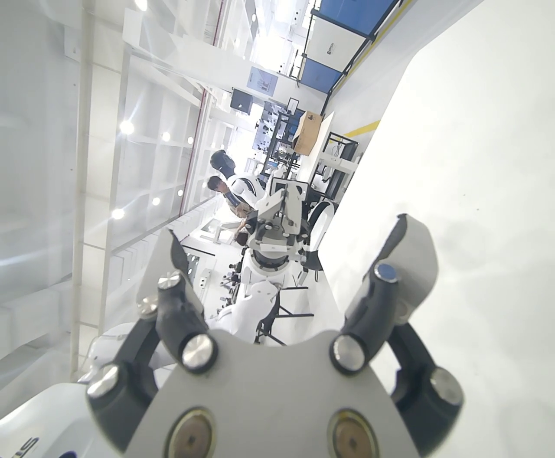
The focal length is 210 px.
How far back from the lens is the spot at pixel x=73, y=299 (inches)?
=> 135 inches
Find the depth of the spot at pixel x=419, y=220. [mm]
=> 291 millimeters
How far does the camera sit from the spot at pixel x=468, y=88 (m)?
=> 0.28 meters
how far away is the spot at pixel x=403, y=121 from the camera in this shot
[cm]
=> 42 centimeters
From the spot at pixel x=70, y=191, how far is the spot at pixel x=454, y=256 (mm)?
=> 4662 millimeters
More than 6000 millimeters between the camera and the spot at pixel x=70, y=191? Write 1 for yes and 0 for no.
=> 0
